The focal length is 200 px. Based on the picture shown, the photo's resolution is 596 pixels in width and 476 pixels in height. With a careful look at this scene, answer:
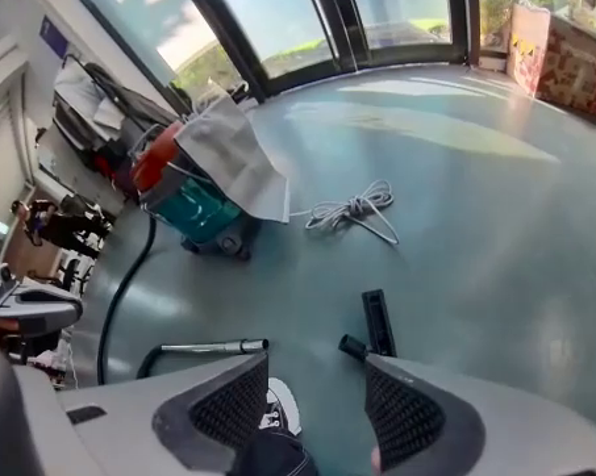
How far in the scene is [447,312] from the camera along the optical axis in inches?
14.22

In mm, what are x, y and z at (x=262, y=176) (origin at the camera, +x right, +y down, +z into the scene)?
(-120, -204, 660)

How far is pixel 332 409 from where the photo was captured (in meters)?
0.355

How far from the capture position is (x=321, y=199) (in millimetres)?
708

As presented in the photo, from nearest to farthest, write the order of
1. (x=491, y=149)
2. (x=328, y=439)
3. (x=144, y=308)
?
(x=328, y=439) < (x=491, y=149) < (x=144, y=308)

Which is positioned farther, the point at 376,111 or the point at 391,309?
the point at 376,111

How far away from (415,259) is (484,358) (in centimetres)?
28.9

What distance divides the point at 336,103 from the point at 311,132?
0.320 metres

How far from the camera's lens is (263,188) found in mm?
651

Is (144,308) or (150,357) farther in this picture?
(144,308)

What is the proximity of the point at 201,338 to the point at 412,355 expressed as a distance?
0.645 metres

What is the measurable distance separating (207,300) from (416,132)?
105.4cm

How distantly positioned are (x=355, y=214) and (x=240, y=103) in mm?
1727

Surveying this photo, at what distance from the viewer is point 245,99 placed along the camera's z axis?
161.3cm

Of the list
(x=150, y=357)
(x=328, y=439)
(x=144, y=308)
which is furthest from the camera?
(x=144, y=308)

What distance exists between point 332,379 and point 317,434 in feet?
0.462

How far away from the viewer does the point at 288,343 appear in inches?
19.00

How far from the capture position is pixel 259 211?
0.590 metres

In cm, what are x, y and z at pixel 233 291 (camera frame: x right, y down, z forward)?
(-22.2, 17.8, 65.5)

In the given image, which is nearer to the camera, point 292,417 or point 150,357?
point 292,417

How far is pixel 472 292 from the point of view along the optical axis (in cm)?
35.4

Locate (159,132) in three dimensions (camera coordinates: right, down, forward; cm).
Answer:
(-42.4, -32.8, 52.4)

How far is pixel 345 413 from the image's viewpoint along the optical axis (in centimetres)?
33.9
